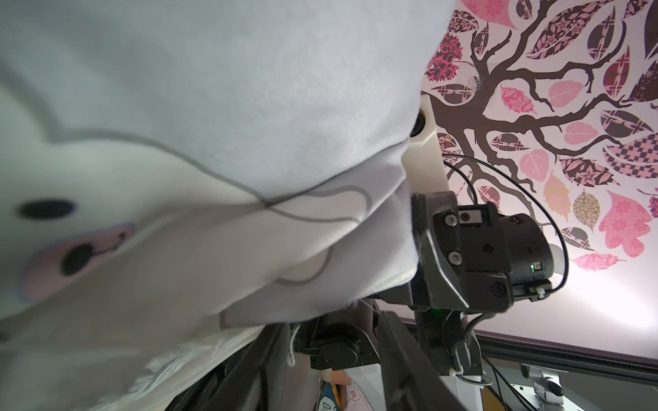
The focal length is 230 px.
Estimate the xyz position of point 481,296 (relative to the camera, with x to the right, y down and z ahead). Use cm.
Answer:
(8.8, 5.2, 13.3)

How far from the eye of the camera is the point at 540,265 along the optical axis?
0.578 ft

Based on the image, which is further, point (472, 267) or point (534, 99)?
point (534, 99)

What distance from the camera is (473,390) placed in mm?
226

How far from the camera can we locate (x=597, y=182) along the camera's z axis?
444 mm

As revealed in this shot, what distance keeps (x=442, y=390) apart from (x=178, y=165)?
83 mm

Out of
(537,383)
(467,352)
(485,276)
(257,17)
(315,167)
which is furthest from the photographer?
(537,383)

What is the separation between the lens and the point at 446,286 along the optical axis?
116 millimetres

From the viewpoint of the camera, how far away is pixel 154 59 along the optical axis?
0.04 meters

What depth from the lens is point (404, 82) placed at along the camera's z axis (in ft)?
0.23

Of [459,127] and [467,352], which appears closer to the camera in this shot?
[467,352]

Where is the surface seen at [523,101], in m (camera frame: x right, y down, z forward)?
(0.381, -0.183, 0.452)

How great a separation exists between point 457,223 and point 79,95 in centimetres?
15.8

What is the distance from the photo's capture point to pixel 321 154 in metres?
0.07

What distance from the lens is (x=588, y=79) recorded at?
16.54 inches

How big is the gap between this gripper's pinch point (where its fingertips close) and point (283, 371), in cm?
2.2

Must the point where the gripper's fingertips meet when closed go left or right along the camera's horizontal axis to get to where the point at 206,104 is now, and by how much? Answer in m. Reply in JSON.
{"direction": "left", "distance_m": 0.025}

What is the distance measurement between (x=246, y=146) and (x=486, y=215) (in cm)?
15.9

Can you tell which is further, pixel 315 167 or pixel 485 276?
pixel 485 276

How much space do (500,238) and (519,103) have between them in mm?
459

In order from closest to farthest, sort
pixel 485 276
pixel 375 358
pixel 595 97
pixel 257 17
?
pixel 257 17 < pixel 485 276 < pixel 375 358 < pixel 595 97

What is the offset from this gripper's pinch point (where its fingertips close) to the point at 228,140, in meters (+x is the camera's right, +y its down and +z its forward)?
(-0.024, -0.064, -0.041)

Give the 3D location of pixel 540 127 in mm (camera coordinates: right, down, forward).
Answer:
(416, -135, 452)

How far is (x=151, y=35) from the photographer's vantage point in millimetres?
40

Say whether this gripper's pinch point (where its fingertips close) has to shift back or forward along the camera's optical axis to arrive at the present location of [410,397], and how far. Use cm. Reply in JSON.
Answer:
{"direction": "back", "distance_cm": 3.1}

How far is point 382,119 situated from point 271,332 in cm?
7.6

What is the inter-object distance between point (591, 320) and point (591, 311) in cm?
2.3
